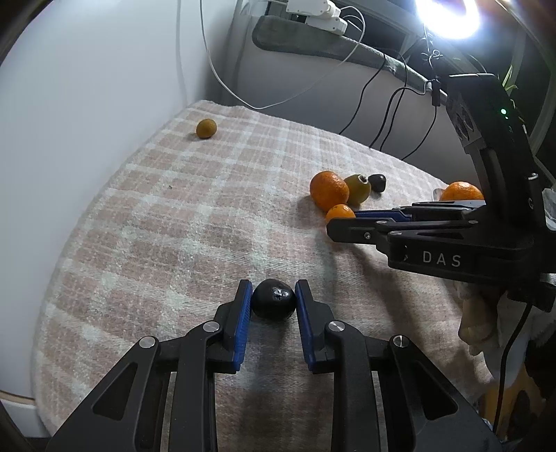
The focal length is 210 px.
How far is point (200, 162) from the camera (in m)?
0.204
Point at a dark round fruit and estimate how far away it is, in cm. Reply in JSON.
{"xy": [273, 300], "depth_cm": 11.0}
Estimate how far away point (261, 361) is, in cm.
10.3
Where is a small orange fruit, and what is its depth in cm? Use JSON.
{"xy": [329, 190], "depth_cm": 18.0}
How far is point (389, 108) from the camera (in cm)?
39.5
